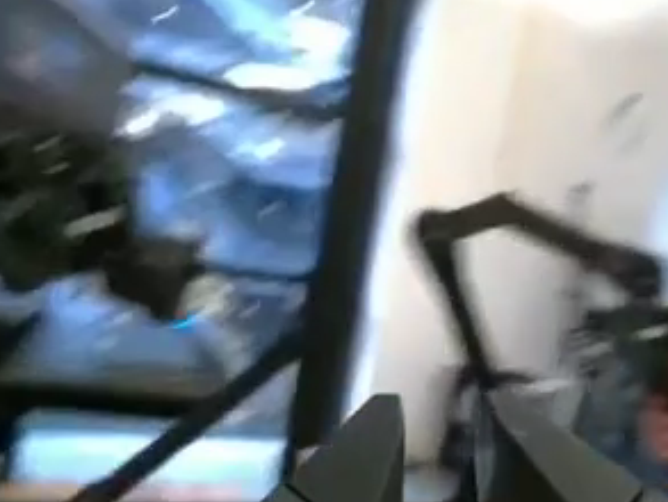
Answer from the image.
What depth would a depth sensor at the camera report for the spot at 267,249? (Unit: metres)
3.62 meters

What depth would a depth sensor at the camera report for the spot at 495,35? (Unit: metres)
2.84 meters

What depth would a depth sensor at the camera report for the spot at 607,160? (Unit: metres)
2.85 meters

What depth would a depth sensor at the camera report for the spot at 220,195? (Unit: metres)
3.57 meters

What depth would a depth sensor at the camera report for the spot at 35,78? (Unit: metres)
1.00 meters

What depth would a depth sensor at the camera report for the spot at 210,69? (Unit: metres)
3.57 meters

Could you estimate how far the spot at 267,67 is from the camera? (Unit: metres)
3.61 meters

